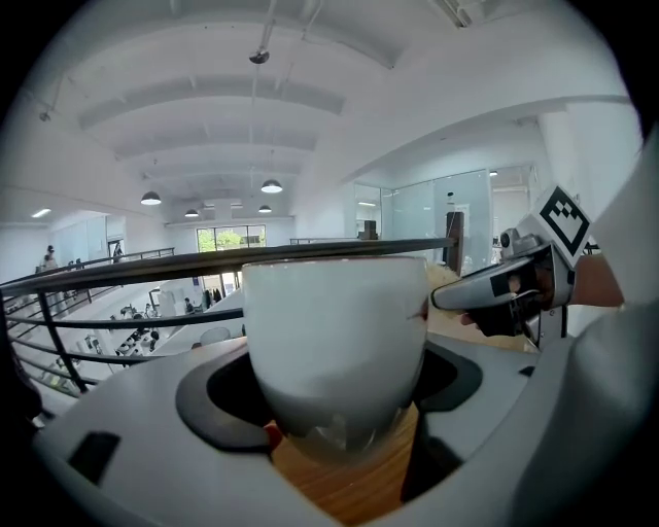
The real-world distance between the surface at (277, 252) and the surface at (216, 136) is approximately 13 ft.
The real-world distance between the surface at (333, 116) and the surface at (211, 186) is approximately 13 ft.
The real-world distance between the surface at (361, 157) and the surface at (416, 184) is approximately 7 ft.
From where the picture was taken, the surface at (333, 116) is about 9 ft away.
